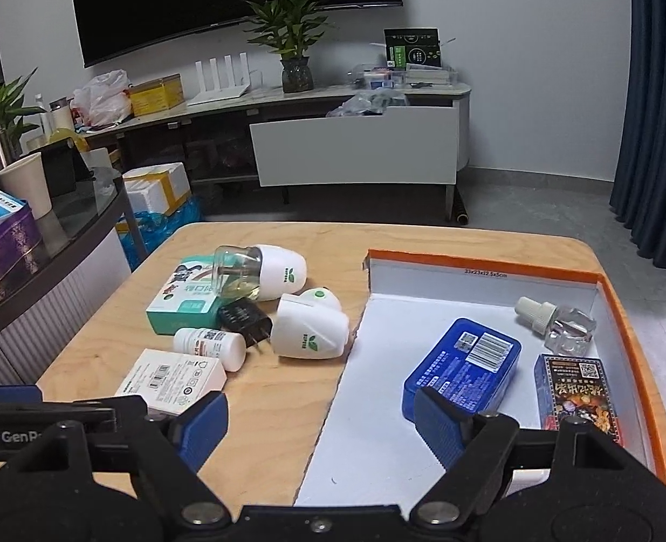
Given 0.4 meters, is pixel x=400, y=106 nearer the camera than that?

nope

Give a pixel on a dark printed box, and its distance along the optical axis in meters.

x=577, y=391, 0.241 meters

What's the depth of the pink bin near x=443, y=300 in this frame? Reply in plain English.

This photo doesn't show any pink bin.

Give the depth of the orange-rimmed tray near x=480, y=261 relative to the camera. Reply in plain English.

Depth: 0.342 meters.

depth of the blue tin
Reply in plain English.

Looks like 0.259 meters.

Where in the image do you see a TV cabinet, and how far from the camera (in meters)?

x=356, y=148, 1.116 meters

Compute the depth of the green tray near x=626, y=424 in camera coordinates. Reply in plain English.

This photo doesn't show any green tray.

